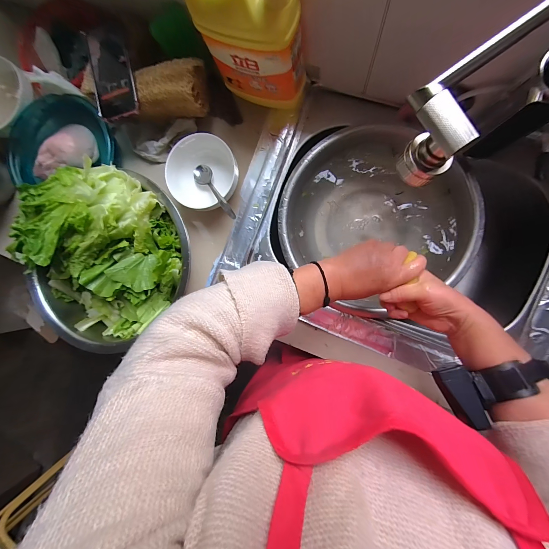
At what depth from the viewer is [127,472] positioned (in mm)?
158

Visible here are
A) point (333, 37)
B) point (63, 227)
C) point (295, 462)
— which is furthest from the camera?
point (333, 37)

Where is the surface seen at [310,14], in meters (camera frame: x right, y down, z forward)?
(0.058, -0.424, 0.432)

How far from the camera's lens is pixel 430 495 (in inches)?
6.99

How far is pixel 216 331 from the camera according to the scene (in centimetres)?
25.0

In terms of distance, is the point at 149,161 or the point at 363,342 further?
the point at 149,161

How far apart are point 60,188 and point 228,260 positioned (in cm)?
29.6

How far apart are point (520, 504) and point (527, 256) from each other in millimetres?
480

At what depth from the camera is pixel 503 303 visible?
54.1cm

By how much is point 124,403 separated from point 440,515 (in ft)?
0.732

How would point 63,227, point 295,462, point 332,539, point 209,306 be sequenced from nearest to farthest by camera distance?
point 332,539 < point 295,462 < point 209,306 < point 63,227

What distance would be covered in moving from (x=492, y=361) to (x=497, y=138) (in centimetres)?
30.7

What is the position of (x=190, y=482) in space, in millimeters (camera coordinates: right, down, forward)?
(-54, 135, 171)

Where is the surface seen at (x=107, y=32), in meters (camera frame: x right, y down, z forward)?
(-0.293, -0.425, 0.466)

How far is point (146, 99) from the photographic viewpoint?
18.37 inches

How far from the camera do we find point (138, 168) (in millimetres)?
546

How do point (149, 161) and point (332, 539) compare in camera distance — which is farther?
point (149, 161)

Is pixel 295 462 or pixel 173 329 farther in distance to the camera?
pixel 173 329

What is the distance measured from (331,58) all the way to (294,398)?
0.552 meters

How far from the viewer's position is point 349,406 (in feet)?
0.710

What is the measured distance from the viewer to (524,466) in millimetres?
261

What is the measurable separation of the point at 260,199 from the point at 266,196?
0.047 ft

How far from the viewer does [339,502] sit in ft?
0.516
